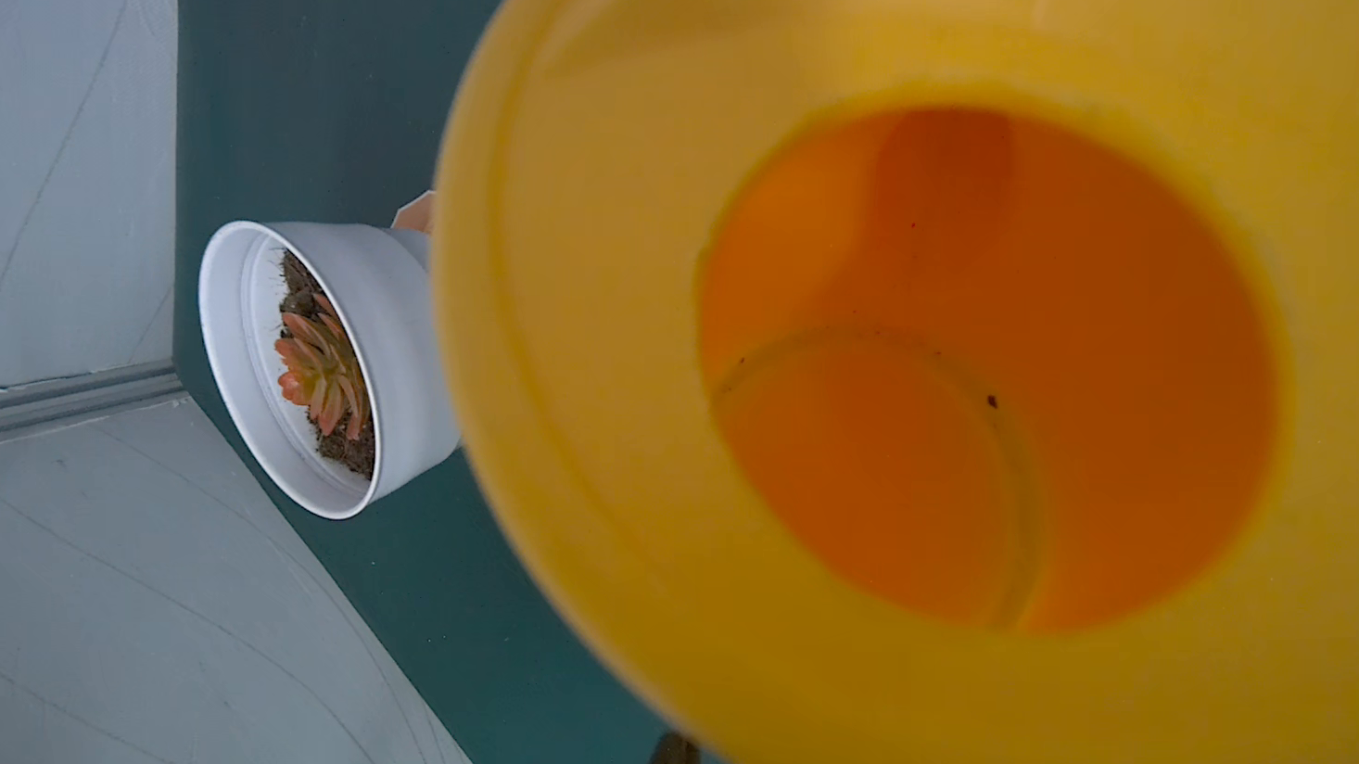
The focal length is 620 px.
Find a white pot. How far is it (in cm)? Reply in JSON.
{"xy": [370, 264], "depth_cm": 26.7}
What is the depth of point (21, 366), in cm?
56.4
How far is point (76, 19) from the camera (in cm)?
43.0
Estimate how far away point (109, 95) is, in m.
0.47
